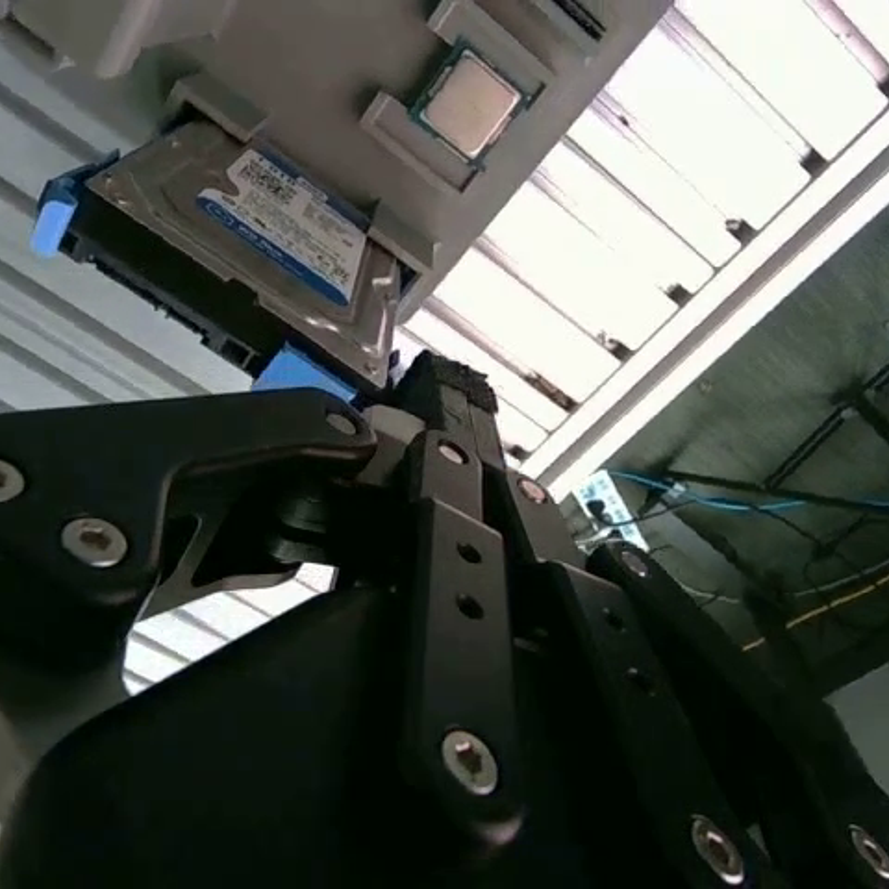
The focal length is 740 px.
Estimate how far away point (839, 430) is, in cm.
133.2
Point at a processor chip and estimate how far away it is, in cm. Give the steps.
Position in the image: (471, 102)
Endpoints: (443, 137), (495, 72)
Size in pixels = √((495 − 443)² + (137 − 72)²) = 83 px
Actual size ≈ 3.3 cm
Depth = focal length × actual size ÷ size in pixels = 740 × 3.3 ÷ 83 = 29.4 cm
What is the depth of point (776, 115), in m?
0.322
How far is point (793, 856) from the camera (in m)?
0.080
